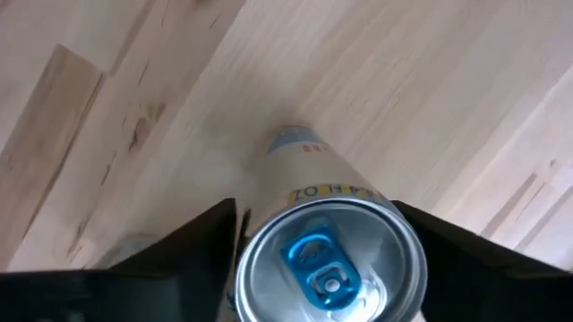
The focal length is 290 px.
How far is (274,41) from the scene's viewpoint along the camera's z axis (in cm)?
18.6

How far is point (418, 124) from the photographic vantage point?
0.209m

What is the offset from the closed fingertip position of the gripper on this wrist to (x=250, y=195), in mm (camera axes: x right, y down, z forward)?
(-41, 7, 100)

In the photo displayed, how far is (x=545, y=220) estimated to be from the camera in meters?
0.291

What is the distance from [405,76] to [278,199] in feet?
0.525

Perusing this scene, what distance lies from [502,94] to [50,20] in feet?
1.096

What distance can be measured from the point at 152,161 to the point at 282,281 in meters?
0.153

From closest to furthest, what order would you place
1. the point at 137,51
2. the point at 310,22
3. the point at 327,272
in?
1. the point at 327,272
2. the point at 310,22
3. the point at 137,51

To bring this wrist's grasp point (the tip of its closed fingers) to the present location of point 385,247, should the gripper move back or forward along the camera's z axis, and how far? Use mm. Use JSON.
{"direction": "back", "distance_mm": 29}

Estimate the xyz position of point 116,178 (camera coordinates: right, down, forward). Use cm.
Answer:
(-14.7, 1.5, 24.1)

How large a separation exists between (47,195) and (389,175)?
10.97 inches

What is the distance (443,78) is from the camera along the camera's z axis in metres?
0.202

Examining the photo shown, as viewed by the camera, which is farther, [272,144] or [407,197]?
[407,197]

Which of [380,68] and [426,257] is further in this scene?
[380,68]

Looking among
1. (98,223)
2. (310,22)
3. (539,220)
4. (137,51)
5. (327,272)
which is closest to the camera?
(327,272)

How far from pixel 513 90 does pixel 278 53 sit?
17.2 cm

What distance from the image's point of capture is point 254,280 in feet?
0.256

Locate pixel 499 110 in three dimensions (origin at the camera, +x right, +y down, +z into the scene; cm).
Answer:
(15.3, -3.7, 21.2)

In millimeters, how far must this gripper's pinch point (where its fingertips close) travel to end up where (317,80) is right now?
112

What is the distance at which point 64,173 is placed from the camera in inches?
9.31

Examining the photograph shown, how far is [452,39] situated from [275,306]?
20.5 centimetres

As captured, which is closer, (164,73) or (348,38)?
(348,38)

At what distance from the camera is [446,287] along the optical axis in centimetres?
7.3

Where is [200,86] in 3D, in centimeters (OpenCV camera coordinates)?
(-6.0, -4.8, 18.8)

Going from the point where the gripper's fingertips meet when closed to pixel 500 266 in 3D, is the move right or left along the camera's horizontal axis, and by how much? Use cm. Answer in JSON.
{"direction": "right", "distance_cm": 3.3}

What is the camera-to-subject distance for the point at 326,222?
7.6 cm

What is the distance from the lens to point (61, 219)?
0.245m
